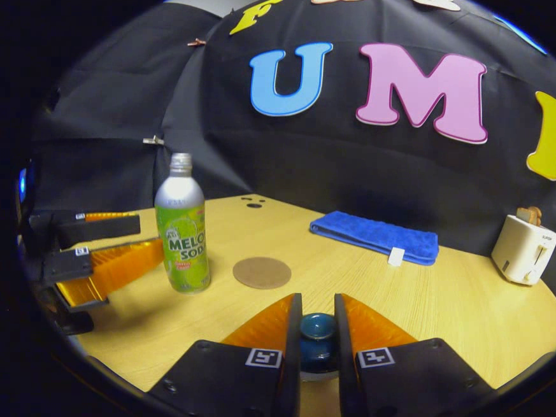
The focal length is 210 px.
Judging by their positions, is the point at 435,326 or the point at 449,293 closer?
the point at 435,326

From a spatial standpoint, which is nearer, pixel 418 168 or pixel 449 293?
pixel 449 293

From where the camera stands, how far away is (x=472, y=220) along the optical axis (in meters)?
0.398

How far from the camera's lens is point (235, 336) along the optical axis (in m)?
0.084

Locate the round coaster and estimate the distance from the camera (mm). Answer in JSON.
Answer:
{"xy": [262, 272], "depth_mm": 332}

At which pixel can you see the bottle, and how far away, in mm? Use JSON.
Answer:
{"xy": [183, 230], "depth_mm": 220}

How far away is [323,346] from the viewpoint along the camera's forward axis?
8.6 cm

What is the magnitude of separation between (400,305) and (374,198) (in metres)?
0.444

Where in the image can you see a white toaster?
(523, 249)

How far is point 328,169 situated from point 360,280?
47.4 centimetres

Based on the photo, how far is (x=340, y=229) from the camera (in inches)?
21.84

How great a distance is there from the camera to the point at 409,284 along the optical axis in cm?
30.2

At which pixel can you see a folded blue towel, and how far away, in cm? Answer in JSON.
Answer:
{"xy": [376, 235], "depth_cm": 51.6}

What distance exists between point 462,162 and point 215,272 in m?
0.665

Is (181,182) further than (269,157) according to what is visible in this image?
No

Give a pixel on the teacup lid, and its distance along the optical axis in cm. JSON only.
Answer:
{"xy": [317, 335], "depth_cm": 9.2}

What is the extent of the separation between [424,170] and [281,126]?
1.795ft

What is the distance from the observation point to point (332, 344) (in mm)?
87

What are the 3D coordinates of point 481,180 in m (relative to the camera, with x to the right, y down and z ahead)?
(0.553, -0.094, 0.347)

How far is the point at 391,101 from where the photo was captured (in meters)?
0.455

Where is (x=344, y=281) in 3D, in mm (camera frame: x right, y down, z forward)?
(113, 146, 324)

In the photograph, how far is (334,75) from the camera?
0.532 m
